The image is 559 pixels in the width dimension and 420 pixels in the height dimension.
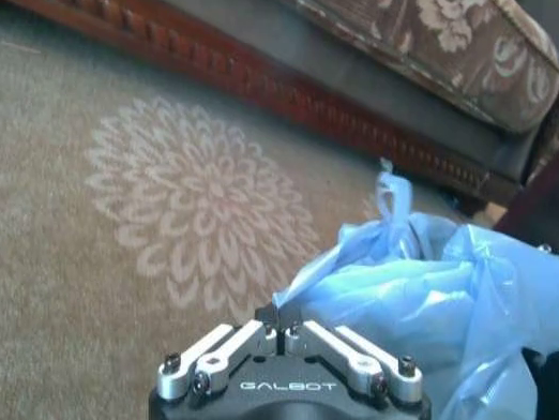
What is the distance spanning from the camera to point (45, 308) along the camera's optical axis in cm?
36.5

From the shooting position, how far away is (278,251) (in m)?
0.63

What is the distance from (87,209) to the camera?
0.47 m

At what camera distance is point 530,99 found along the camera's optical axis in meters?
0.96

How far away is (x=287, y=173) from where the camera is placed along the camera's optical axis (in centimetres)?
82.4

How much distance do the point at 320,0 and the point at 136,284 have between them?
0.46 m

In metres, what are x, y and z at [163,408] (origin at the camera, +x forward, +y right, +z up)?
(0.116, -0.039, -0.050)

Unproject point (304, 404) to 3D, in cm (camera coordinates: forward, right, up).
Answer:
(11.4, 0.8, -4.7)

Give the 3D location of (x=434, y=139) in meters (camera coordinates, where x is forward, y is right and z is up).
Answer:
(1.032, 0.447, 0.153)

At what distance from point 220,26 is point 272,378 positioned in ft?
2.04

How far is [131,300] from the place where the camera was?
0.42m

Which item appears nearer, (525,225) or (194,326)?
(194,326)

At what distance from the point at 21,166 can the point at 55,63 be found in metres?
0.24

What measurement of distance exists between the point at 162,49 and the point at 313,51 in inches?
12.40

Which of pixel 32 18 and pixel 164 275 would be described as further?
pixel 32 18

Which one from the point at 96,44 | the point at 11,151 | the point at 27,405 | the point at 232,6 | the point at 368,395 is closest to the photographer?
the point at 368,395

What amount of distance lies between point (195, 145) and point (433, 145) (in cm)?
71.0

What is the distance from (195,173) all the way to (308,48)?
1.041 ft

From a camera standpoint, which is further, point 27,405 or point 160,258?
point 160,258

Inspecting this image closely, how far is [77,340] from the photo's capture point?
367 millimetres

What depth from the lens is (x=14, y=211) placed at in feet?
1.33

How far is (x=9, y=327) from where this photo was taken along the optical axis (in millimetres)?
334

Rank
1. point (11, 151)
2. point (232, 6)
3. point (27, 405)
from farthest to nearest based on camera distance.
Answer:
point (232, 6) → point (11, 151) → point (27, 405)
